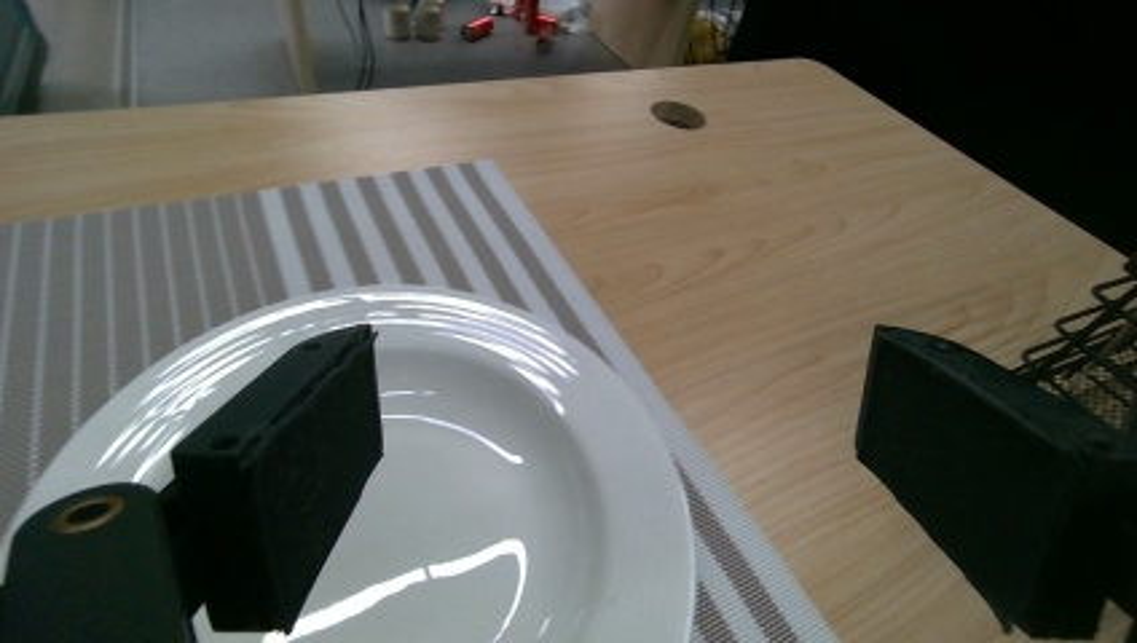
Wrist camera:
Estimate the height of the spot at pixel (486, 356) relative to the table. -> 3.1 centimeters
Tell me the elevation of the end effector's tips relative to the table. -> 14.0 centimeters
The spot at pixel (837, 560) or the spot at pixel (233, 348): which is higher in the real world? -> the spot at pixel (233, 348)
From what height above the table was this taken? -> 22.5 centimeters
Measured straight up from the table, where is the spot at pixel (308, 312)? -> 3.6 centimeters
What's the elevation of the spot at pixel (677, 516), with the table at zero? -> 3.4 centimeters
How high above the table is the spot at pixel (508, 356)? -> 3.3 centimeters
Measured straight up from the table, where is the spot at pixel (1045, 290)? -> 0.0 centimeters
